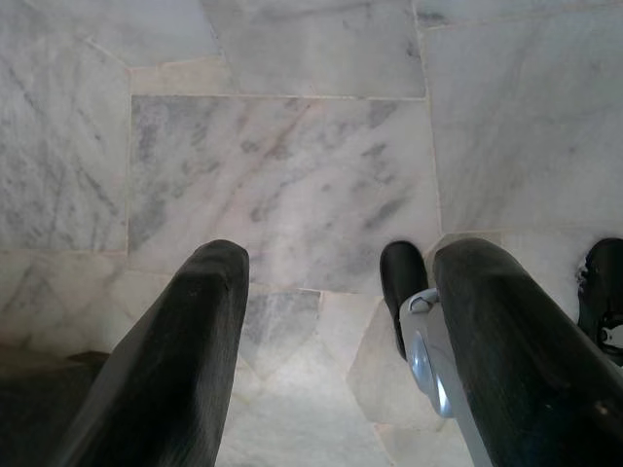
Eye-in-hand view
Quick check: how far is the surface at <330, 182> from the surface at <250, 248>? 17.5 cm
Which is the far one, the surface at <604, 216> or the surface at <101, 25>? the surface at <101, 25>
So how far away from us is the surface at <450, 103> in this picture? 60.3 cm
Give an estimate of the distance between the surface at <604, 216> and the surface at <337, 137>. 41.8 cm
